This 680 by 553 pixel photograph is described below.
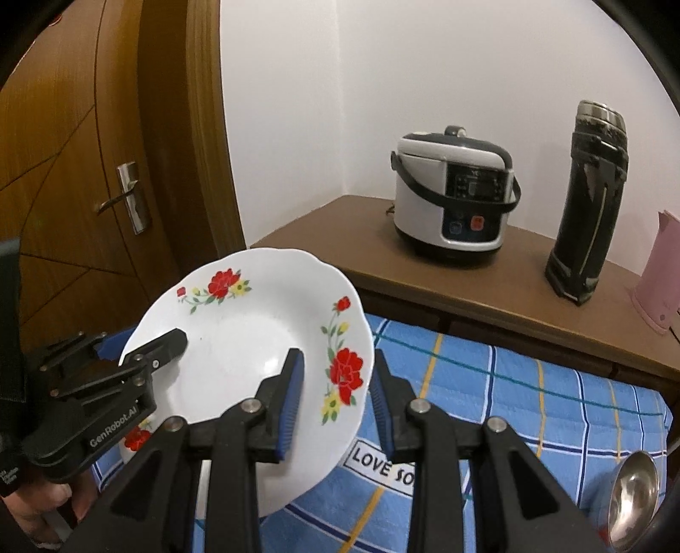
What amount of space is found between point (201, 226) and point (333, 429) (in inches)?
16.54

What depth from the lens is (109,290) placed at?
1.322 feet

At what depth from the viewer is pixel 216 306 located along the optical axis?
0.593 feet

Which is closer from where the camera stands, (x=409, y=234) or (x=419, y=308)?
(x=419, y=308)

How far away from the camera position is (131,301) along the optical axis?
1.511 ft

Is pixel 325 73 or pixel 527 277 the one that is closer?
pixel 527 277

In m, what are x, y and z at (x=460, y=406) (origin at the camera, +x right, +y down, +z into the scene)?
(0.143, 0.128, 0.244)

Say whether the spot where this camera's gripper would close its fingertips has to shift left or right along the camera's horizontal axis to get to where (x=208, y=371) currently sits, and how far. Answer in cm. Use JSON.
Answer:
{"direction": "left", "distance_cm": 7.7}

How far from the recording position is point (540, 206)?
0.491 m

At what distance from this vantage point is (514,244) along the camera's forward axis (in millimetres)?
469

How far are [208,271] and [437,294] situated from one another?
29.2 cm

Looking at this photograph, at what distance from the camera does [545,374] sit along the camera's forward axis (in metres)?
0.253

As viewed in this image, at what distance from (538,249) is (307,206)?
572 mm

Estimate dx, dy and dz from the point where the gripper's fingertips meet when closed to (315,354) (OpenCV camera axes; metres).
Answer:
(-0.010, -0.003, 0.004)

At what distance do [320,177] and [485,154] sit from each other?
17.32 inches

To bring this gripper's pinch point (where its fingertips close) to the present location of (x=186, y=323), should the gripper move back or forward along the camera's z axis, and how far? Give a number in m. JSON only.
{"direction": "forward", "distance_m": 0.046}

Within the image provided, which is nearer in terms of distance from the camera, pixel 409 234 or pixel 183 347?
pixel 183 347

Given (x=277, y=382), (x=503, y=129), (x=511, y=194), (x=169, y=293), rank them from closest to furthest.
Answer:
(x=277, y=382), (x=169, y=293), (x=511, y=194), (x=503, y=129)

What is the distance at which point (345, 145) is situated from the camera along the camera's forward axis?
0.684 meters

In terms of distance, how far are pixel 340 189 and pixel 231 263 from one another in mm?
631

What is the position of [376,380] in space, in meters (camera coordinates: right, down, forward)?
(0.018, 0.036, 0.099)

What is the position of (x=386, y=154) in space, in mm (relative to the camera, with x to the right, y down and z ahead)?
(151, -381, 646)

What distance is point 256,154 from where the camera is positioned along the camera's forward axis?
429 millimetres

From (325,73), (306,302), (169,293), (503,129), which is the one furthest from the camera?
(325,73)

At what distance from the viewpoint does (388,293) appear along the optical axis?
15.30 inches

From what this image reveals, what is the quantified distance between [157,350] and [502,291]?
426 millimetres

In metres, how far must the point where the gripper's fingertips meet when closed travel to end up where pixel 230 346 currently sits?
0.069
